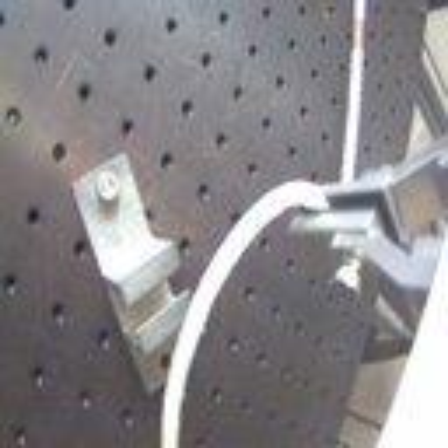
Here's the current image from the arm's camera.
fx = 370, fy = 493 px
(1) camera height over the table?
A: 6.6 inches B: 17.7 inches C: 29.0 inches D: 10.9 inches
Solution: A
